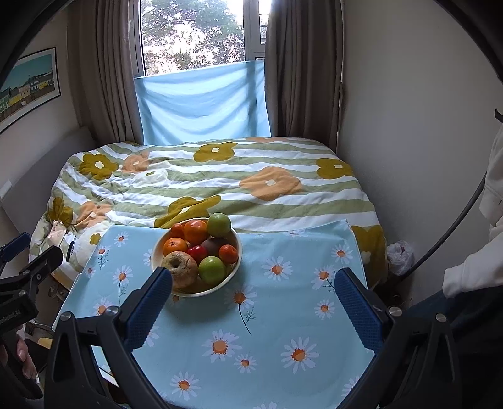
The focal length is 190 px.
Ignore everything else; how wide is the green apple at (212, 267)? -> 5.0 cm
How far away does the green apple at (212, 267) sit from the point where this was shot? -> 33.4 cm
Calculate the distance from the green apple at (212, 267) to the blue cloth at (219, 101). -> 144.6 cm
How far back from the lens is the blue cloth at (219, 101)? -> 135.1 cm
